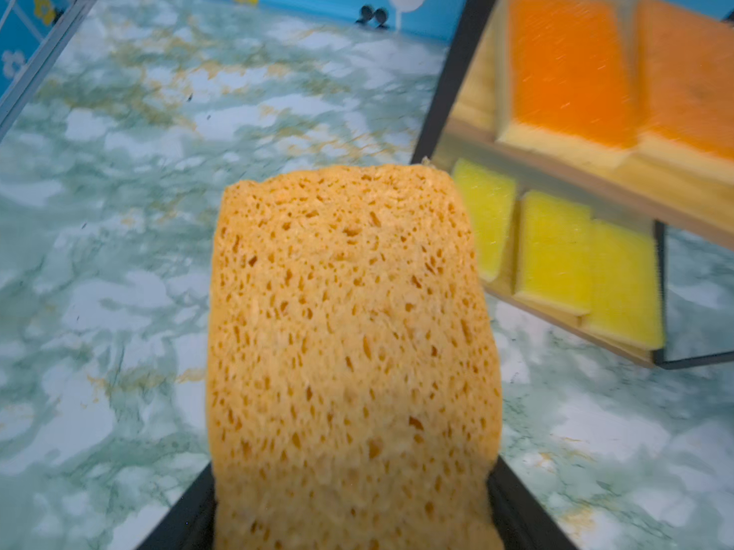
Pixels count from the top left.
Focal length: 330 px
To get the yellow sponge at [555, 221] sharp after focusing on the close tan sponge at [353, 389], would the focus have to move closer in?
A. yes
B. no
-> B
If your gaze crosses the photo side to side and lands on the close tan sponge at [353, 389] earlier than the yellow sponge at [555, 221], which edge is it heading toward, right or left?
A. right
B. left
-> A
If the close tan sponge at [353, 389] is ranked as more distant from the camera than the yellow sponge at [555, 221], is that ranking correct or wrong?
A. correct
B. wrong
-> B
